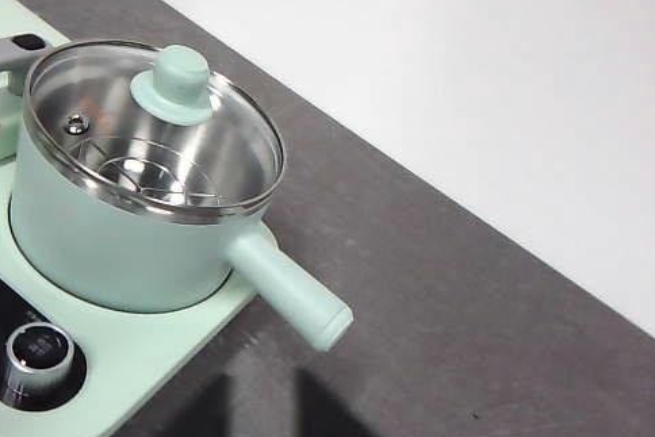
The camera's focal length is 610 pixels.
1. If the gripper moved sideways into the lid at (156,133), which side of the gripper, right or left, would trail behind the contact, as the camera sees it?
right
2. To set a sponge in the same half of the image as the lid, should the robot put it in the right or left half?
left
